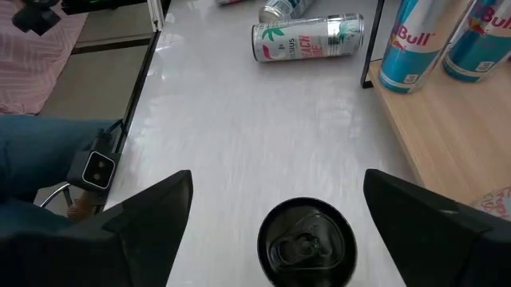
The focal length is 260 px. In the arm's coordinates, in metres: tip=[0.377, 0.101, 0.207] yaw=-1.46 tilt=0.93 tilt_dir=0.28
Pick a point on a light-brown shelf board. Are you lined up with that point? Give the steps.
Light-brown shelf board: at (449, 119)
Going straight down, the gripper lands at: (291, 221)
Gap right in the picture ≈ 0.168 m
Gap up in the picture ≈ 0.125 m
Picture right, in the arm's axes = (cos(yaw), sin(yaw)) = (cos(-1.46), sin(-1.46)) = (0.111, -0.994)
Picture up, in the arm's axes = (-sin(yaw), cos(yaw)) = (0.994, 0.111)
Move = gap right * picture right + gap up * picture up = 0.168 * (0.111, -0.994) + 0.125 * (0.994, 0.111) = (0.143, -0.153) m
Target = tip + move = (0.377, 0.101) + (0.143, -0.153) = (0.520, -0.052) m
Length of the move = sqrt(0.143^2 + (-0.153)^2) = 0.209 m
Lined up (within 0.02 m)? 0.209 >= 0.02, so no
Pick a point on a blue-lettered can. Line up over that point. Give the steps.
Blue-lettered can: at (428, 19)
Going straight down, the gripper lands at: (291, 221)
Gap right in the picture ≈ 0.126 m
Gap up in the picture ≈ 0.160 m
Picture right, in the arm's axes = (cos(yaw), sin(yaw)) = (cos(-1.46), sin(-1.46)) = (0.111, -0.994)
Picture up, in the arm's axes = (-sin(yaw), cos(yaw)) = (0.994, 0.111)
Move = gap right * picture right + gap up * picture up = 0.126 * (0.111, -0.994) + 0.160 * (0.994, 0.111) = (0.173, -0.107) m
Target = tip + move = (0.377, 0.101) + (0.173, -0.107) = (0.550, -0.006) m
Length of the move = sqrt(0.173^2 + (-0.107)^2) = 0.203 m
Already lined up (within 0.02 m)? 0.203 >= 0.02, so no
